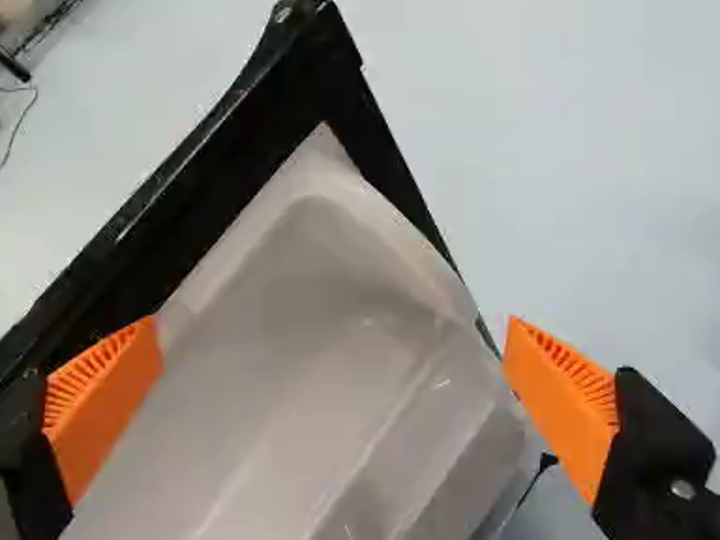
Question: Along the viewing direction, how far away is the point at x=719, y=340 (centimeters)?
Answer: 75.2cm.

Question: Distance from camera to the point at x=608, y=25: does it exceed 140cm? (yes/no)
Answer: no

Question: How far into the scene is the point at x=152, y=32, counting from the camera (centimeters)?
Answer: 207.5cm.

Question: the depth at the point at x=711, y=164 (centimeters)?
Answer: It's roughly 86.8cm from the lens.

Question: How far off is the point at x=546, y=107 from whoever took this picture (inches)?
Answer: Roughly 41.4in.

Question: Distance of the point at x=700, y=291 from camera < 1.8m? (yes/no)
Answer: yes

